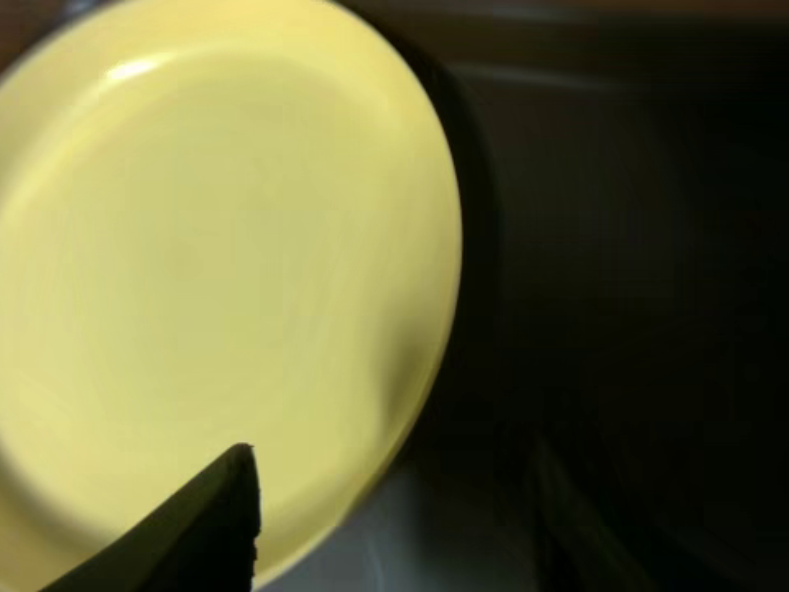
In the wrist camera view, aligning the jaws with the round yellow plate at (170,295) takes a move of 6.7 cm to the left and 0.1 cm up.
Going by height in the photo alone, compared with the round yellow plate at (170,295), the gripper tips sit lower.
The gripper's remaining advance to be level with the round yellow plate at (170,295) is 7.9 cm.
